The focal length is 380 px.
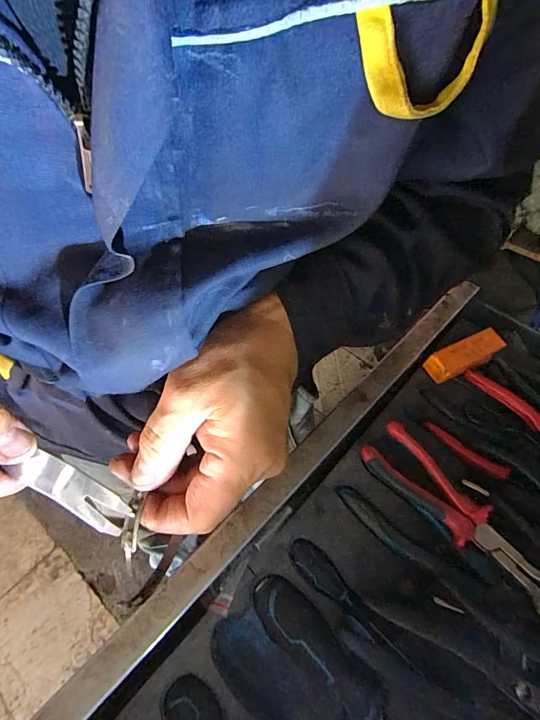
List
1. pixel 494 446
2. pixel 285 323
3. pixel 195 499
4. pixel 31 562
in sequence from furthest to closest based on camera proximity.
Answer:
pixel 31 562
pixel 494 446
pixel 285 323
pixel 195 499

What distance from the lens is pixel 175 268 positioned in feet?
0.60

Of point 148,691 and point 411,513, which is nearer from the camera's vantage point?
point 148,691

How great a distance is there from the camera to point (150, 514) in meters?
0.21

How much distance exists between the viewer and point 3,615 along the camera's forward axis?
3.492ft

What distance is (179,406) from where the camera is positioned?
20.5 centimetres

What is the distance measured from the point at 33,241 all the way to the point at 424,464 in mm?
318

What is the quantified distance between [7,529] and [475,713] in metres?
1.39

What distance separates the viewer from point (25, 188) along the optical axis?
0.16 metres

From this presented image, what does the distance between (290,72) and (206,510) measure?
0.20 meters

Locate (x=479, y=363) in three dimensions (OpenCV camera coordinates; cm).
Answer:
(21.8, 0.3, 39.8)

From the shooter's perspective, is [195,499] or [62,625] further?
[62,625]

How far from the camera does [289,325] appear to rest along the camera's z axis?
23.5cm

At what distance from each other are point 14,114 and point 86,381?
0.11 meters

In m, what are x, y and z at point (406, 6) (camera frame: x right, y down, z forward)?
(0.047, -0.123, 0.134)

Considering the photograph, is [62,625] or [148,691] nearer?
[148,691]

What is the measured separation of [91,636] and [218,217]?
1264 millimetres

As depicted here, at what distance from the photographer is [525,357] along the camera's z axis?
41.5 cm

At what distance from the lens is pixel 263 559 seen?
0.979 feet

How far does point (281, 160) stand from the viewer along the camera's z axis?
0.556 feet

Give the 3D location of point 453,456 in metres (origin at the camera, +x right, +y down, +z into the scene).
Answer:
(0.169, 0.088, 0.353)

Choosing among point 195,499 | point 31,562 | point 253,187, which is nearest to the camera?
point 253,187

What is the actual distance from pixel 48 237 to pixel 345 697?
0.33m
